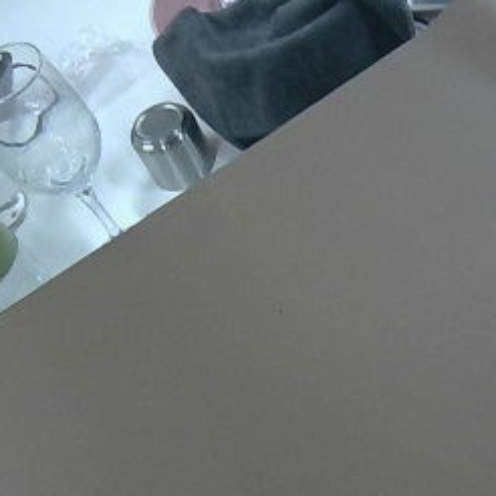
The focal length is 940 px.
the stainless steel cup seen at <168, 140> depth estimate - 76.6 centimeters
